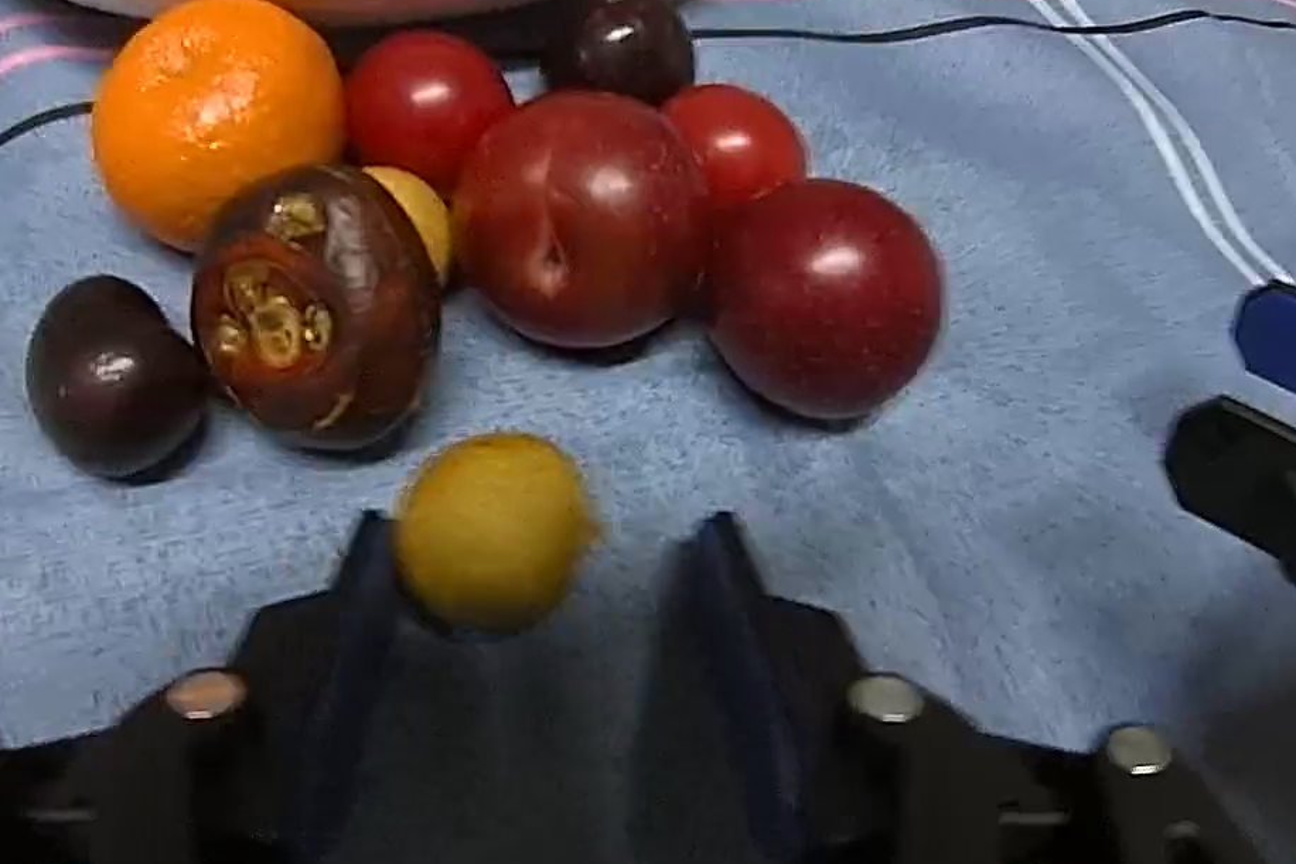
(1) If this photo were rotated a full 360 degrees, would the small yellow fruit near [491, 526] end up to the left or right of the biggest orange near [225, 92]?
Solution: right
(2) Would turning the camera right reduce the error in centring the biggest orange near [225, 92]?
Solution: no
